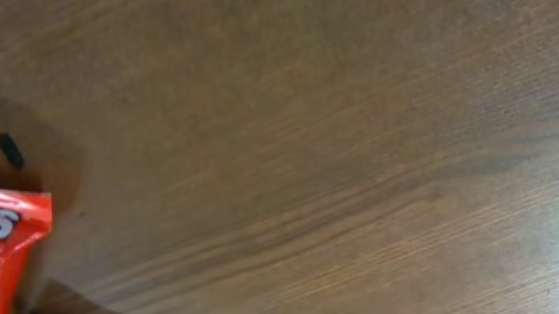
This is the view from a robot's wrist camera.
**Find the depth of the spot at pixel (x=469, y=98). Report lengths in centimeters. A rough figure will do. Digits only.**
30

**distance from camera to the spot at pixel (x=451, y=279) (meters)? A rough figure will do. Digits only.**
0.32

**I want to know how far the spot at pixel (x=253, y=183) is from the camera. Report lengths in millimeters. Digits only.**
331

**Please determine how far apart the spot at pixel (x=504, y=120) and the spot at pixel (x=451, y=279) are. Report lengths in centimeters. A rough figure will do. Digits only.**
10

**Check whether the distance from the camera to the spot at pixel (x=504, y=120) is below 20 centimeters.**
No.

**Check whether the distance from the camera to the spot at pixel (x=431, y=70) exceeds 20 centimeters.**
Yes.

